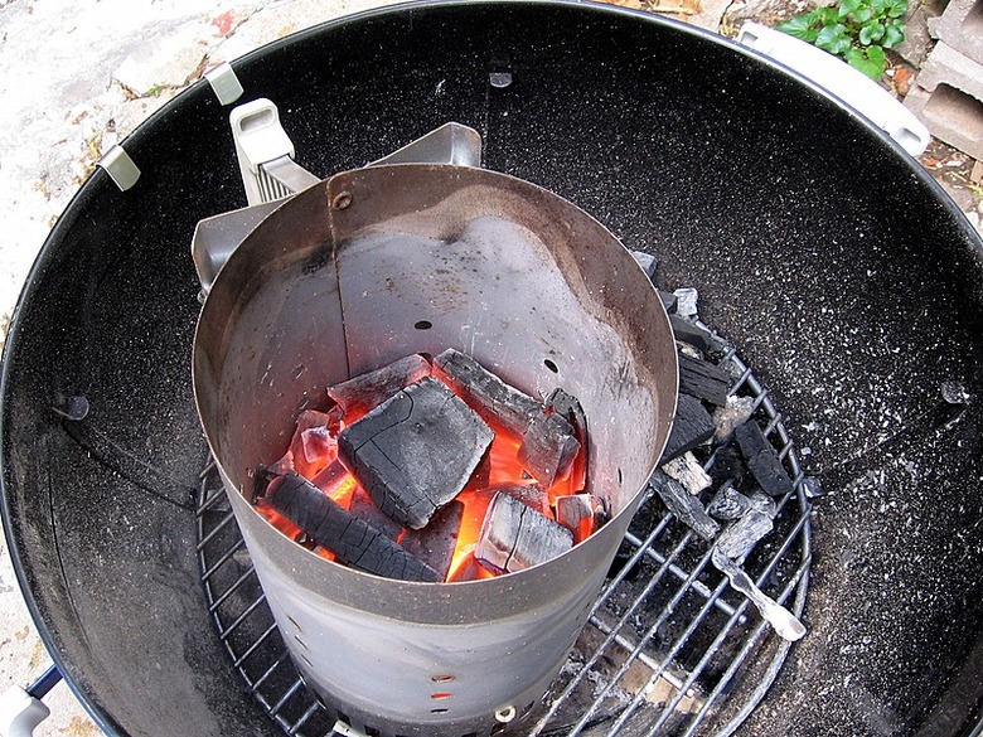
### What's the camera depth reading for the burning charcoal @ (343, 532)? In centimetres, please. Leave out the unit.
67.2

